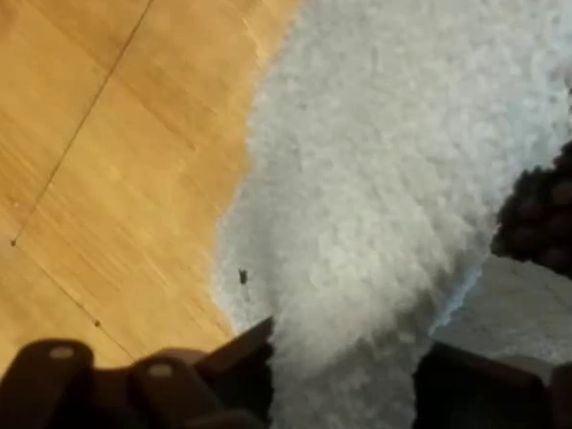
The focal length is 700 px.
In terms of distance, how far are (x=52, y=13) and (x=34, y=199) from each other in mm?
130

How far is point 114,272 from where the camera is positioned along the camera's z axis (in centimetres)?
47.9

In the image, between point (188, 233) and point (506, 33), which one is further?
point (188, 233)

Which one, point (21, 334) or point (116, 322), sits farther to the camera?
point (21, 334)

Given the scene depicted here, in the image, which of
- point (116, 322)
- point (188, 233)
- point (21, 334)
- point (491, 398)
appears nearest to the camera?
point (491, 398)

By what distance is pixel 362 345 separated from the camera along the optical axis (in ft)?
0.44

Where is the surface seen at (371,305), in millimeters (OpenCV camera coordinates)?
(15, 17, 133)

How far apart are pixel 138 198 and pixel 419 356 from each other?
347 mm

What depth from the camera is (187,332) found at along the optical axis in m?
0.47

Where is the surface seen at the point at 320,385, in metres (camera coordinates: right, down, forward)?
(0.006, 0.032, 0.134)

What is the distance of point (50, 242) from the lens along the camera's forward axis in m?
0.49

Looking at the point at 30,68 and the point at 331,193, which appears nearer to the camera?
the point at 331,193

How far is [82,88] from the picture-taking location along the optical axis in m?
0.45

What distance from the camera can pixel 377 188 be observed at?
0.447 ft

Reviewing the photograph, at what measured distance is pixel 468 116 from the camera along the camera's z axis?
133mm

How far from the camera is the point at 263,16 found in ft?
1.31

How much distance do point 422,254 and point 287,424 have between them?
0.152 ft

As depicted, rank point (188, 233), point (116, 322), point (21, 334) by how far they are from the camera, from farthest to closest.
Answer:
point (21, 334) → point (116, 322) → point (188, 233)

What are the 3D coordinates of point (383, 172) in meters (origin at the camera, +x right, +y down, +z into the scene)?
(0.018, -0.008, 0.136)

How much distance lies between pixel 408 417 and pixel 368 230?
0.04 meters

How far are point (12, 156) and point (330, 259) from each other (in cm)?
40.3

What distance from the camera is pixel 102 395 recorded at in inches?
4.41

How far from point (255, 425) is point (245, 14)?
0.34 m
